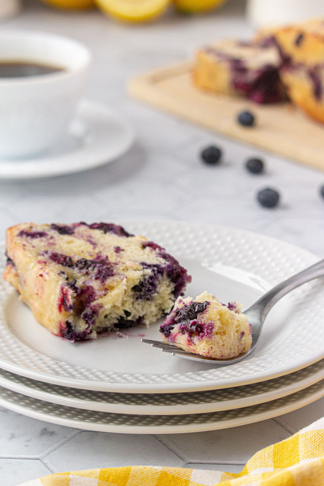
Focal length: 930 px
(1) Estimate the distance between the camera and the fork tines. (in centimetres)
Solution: 43.1 cm
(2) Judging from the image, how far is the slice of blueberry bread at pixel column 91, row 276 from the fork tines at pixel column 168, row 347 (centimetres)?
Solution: 6.0 cm
